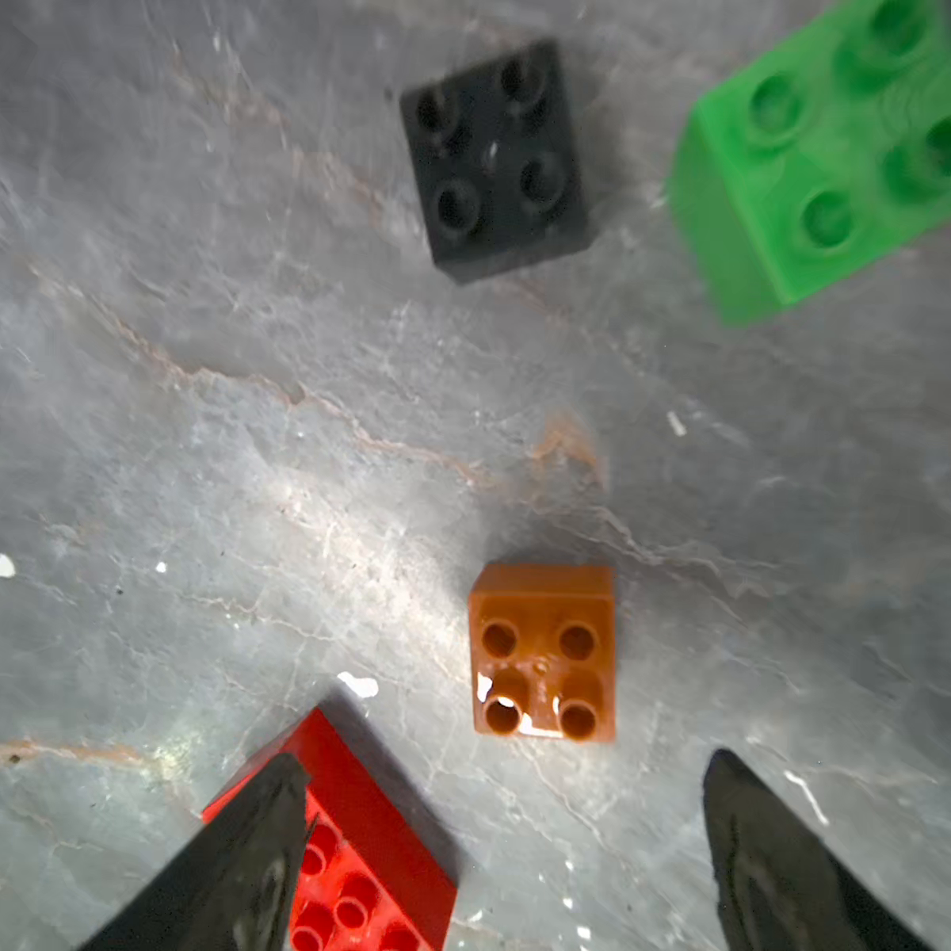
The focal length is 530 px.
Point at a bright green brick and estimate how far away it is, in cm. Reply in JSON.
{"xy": [838, 156], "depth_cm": 7.5}
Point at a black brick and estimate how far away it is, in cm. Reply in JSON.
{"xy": [497, 156], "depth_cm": 10.0}
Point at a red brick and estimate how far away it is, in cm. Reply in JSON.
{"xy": [368, 865], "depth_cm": 13.2}
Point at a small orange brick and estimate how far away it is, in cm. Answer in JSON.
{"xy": [540, 650], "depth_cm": 11.4}
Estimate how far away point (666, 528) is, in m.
0.13
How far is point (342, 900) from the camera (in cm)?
13.0
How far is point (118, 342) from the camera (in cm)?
14.2
